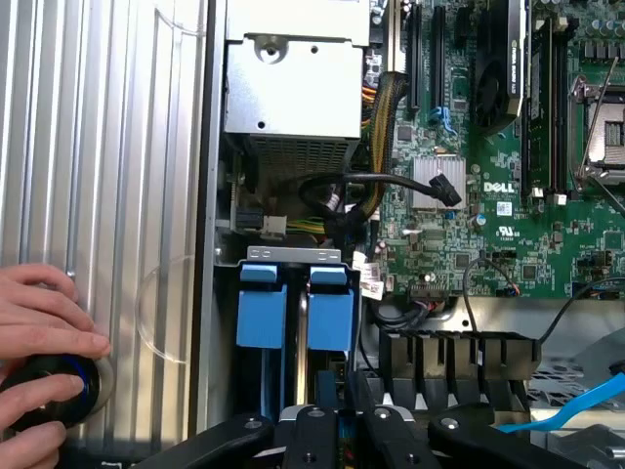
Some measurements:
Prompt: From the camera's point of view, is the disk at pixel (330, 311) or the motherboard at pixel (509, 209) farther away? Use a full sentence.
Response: Comparing how far the motherboard at pixel (509, 209) and the disk at pixel (330, 311) are from the camera, the farther is the motherboard.

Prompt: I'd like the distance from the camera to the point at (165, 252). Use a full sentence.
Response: The photo places the point at (165, 252) at a depth of 34.2 cm.

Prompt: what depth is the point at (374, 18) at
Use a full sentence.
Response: In camera coordinates, the point at (374, 18) has a depth of 32.3 cm.

